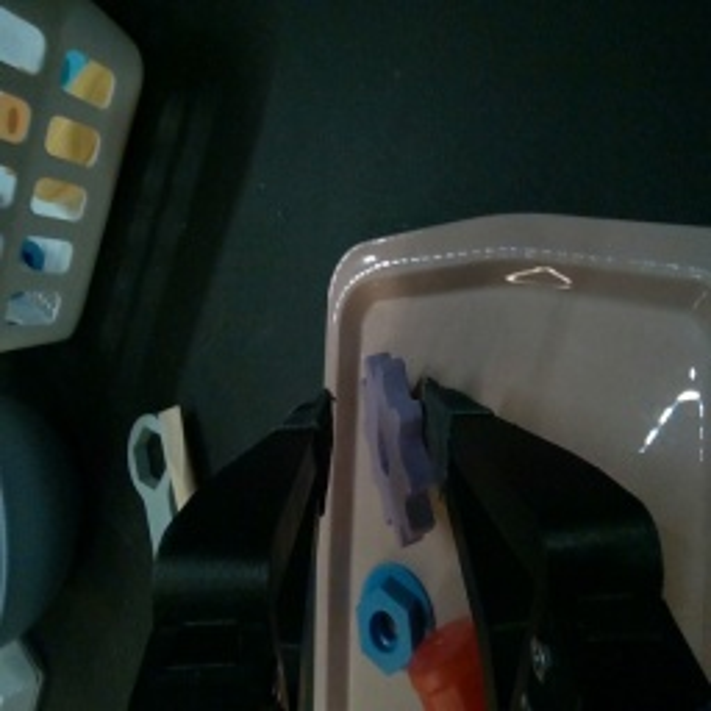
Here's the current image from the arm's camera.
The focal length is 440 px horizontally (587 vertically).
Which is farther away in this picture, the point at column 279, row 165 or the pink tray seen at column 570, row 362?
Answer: the point at column 279, row 165
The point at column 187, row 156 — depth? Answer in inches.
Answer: around 9.5 inches
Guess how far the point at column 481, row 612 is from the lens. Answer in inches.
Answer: around 4.1 inches
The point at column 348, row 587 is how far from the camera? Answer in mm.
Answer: around 185 millimeters
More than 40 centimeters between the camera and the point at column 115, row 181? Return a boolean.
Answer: false
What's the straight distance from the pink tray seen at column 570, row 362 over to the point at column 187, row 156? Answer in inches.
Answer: around 8.2 inches
